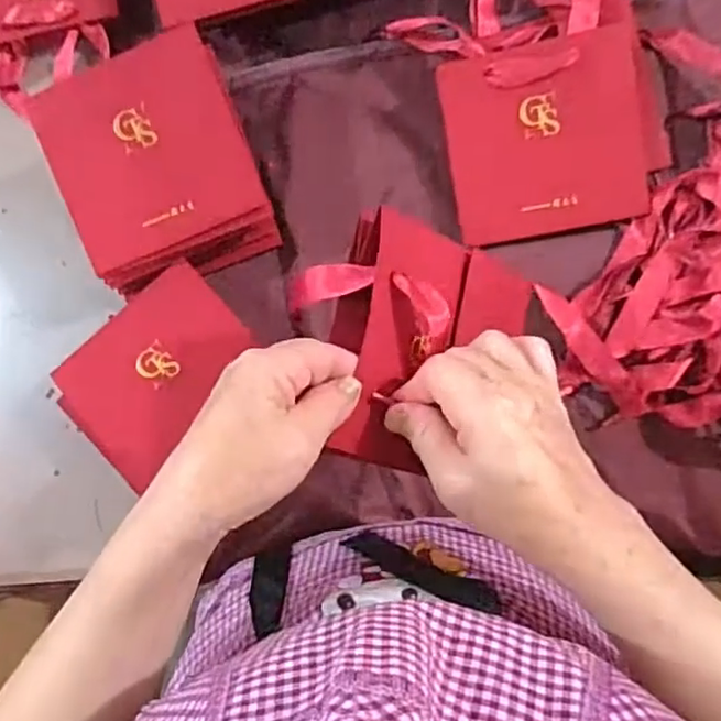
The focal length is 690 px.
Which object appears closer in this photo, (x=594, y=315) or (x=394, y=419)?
(x=394, y=419)

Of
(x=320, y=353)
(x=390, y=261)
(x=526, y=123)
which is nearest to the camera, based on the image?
(x=320, y=353)

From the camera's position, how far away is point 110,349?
1.684ft

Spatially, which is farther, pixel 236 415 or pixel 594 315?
pixel 594 315

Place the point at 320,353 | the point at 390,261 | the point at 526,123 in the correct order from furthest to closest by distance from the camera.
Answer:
1. the point at 526,123
2. the point at 390,261
3. the point at 320,353

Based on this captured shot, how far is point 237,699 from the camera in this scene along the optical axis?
9.59 inches

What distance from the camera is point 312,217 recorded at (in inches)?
22.28

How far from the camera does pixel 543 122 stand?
1.775 ft

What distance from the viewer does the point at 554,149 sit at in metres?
0.55

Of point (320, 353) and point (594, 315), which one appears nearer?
point (320, 353)

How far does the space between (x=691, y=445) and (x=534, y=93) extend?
0.962 feet

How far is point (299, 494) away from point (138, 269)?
0.704 ft

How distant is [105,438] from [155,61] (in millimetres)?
283

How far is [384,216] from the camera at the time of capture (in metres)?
0.38

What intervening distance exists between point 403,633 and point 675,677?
0.14m

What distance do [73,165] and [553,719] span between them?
0.46 meters

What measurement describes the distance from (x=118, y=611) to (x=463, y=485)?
0.17 meters

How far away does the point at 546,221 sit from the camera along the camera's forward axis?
55.1 cm

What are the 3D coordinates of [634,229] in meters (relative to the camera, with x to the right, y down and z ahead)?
(0.208, -0.100, 0.550)

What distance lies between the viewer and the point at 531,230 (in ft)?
1.81

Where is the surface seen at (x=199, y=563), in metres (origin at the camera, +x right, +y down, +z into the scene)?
(-0.079, 0.099, 0.326)

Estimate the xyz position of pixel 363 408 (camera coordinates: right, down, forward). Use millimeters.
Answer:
(1, 27, 372)

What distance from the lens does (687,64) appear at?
55.7cm
